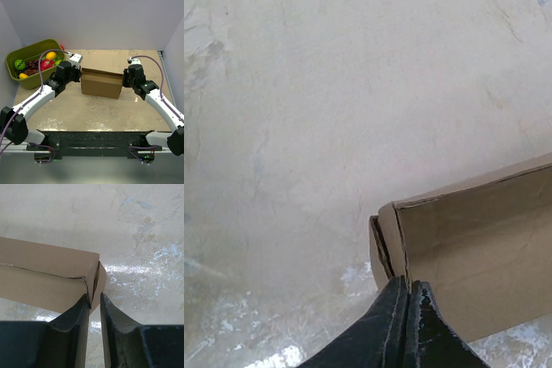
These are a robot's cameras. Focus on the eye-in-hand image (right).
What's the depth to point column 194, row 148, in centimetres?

approximately 39.4 cm

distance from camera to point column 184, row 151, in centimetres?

approximately 39.3 cm

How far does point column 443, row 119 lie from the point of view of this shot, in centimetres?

approximately 39.5 cm

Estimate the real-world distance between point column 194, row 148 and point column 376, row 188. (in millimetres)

approximately 159 mm

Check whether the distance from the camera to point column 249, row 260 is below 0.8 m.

yes

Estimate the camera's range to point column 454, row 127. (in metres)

approximately 0.392 m

